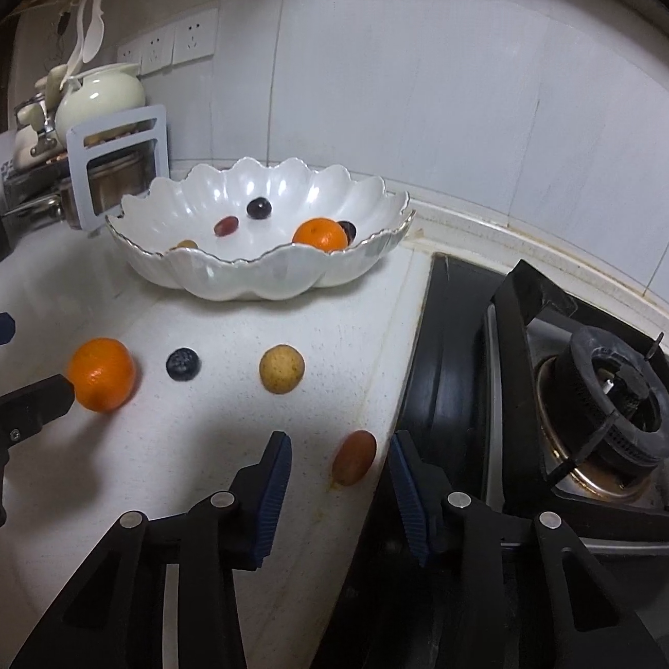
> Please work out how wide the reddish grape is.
0.7 inches, roughly.
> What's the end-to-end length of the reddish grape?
Estimated 1.2 inches.
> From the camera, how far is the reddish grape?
Roughly 5.7 inches from the viewpoint.
